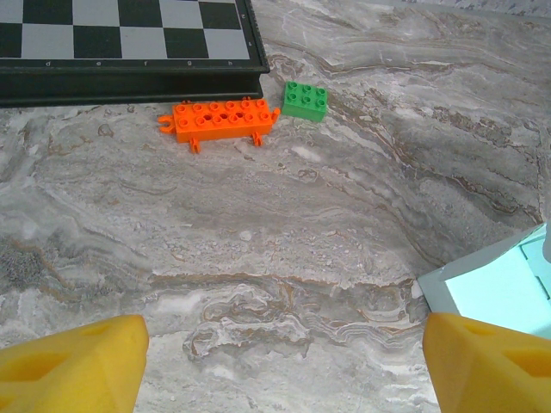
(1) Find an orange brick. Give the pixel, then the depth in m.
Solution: (220, 120), 0.333 m
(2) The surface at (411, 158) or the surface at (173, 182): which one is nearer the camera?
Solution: surface at (173, 182)
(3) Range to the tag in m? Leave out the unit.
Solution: No tag visible.
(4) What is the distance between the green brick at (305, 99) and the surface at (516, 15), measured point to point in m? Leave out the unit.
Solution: 0.479
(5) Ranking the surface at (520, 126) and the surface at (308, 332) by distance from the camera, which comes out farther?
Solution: surface at (520, 126)
